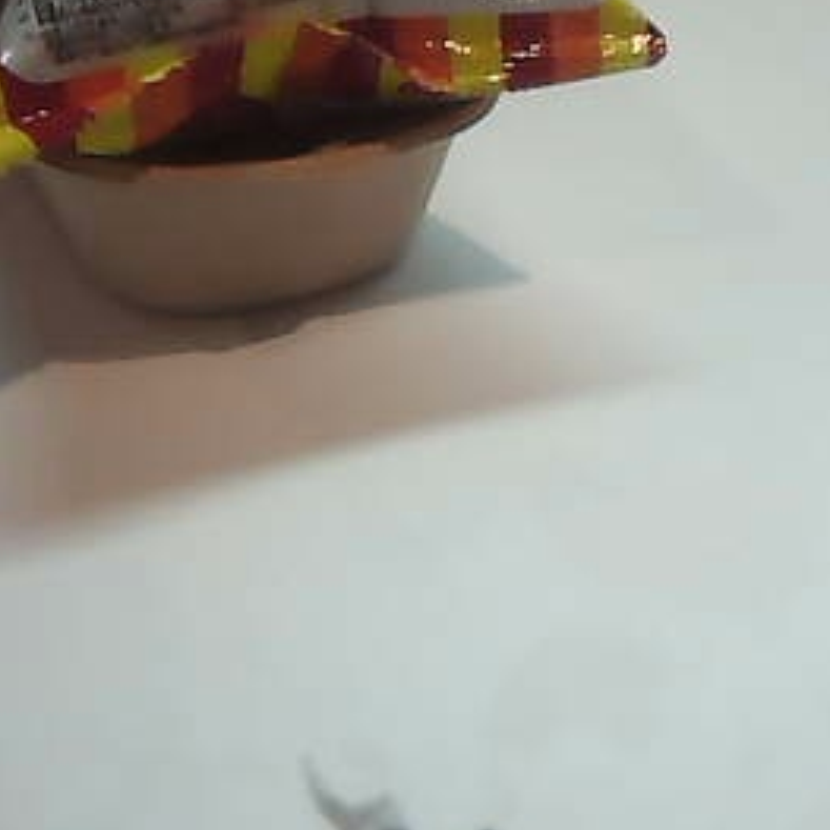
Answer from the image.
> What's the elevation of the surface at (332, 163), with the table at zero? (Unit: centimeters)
Approximately 4.8 cm
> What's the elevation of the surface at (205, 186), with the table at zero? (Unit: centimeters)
Approximately 4.6 cm
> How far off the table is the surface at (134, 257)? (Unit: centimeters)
Approximately 2.1 cm
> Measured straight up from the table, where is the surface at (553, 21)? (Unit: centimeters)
Approximately 7.4 cm
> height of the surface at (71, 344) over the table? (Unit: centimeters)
Approximately 0.0 cm
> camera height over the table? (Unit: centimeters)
Approximately 20.6 cm
